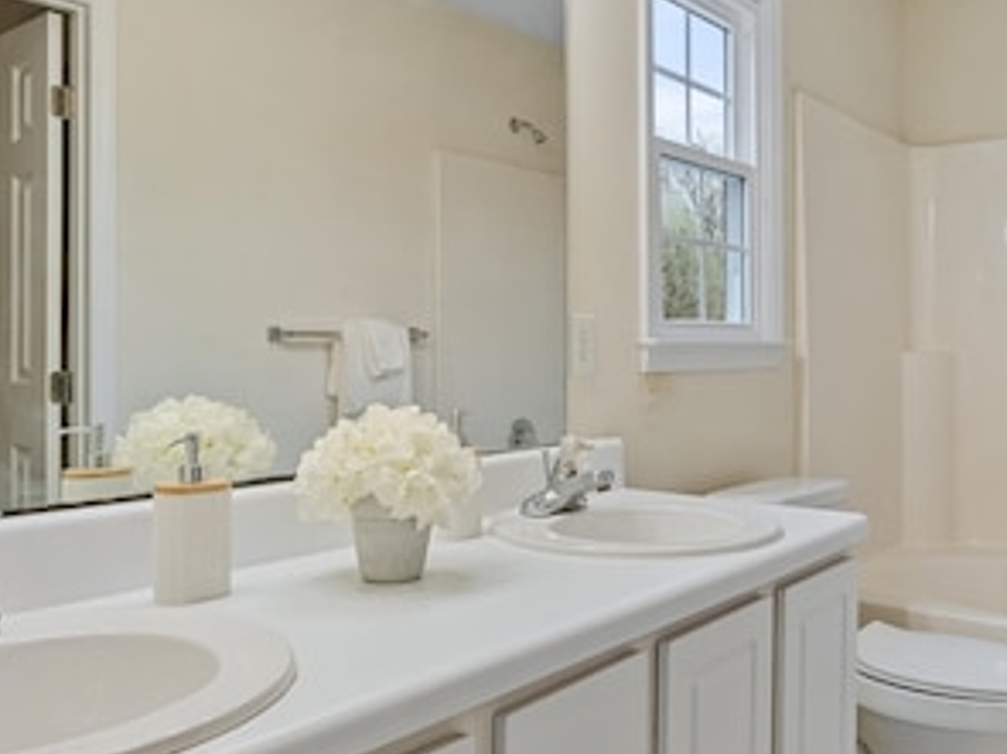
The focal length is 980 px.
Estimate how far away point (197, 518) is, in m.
1.10
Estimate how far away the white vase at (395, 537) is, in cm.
120.3
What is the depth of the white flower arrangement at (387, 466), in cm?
117.9
